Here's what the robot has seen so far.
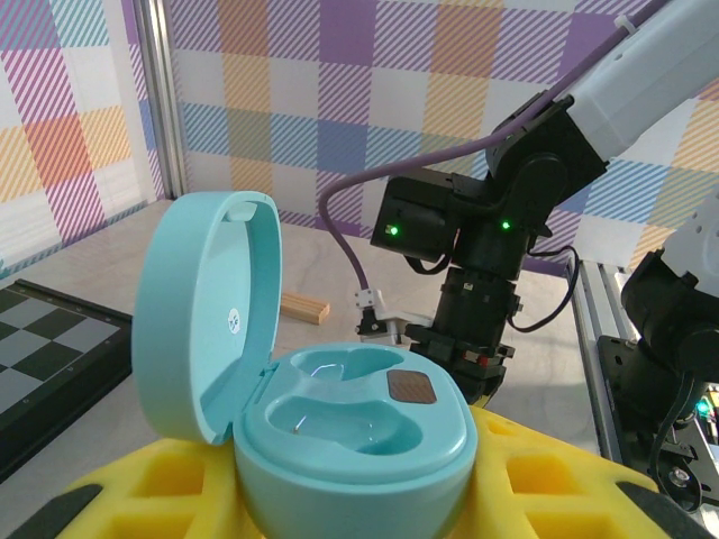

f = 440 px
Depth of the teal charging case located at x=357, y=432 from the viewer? 0.073m.
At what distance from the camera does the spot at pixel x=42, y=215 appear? 0.629m.
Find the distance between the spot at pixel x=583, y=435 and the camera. 0.398m.
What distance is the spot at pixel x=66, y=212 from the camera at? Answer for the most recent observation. 0.668m.
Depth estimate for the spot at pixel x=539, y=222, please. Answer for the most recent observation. 0.310m.
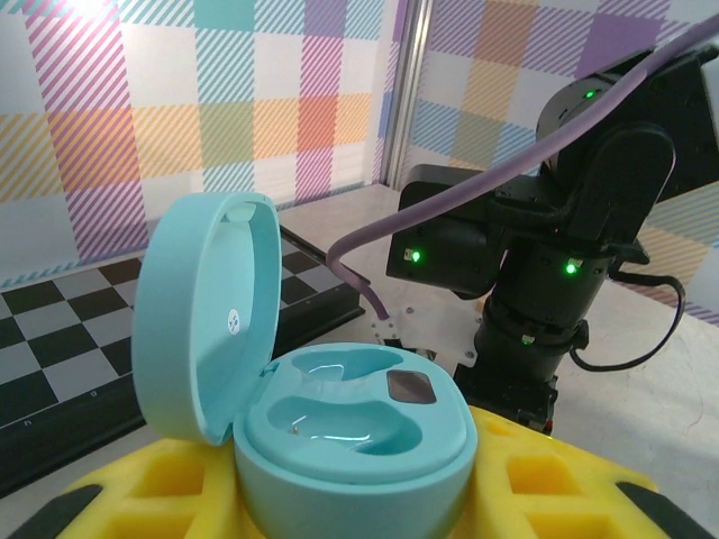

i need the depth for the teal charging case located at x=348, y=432 0.072m.
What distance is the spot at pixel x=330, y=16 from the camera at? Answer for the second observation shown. 0.670m.
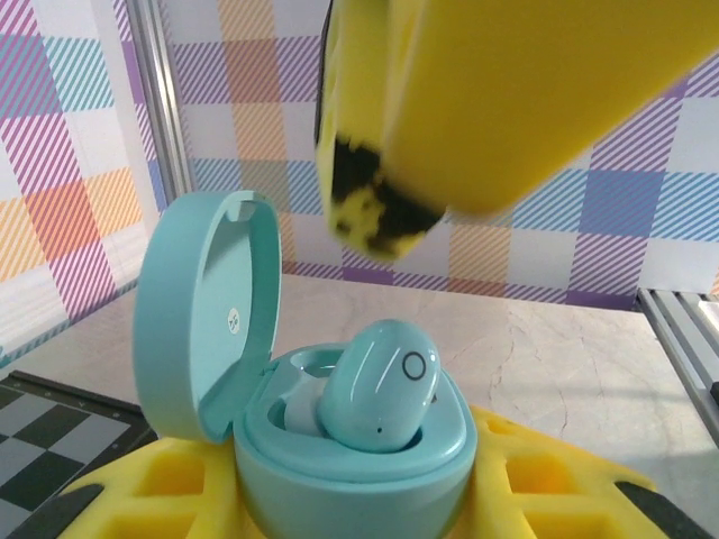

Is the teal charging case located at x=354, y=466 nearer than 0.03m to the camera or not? No.
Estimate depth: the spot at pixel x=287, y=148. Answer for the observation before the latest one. 0.716m.
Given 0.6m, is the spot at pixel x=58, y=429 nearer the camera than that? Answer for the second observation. Yes.
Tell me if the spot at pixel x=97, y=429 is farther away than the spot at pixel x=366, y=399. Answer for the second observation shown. Yes.
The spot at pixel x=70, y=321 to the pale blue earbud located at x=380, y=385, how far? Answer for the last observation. 0.676m.
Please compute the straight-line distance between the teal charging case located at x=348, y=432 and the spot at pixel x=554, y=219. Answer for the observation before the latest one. 0.190m.
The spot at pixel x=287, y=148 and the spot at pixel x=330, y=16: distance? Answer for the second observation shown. 0.210m.
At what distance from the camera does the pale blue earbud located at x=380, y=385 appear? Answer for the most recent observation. 0.060m.
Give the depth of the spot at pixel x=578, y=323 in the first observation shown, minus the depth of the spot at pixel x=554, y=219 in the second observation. 0.331m.
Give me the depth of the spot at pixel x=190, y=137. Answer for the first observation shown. 0.828m.
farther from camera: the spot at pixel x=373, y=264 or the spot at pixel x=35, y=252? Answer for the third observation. The spot at pixel x=373, y=264.
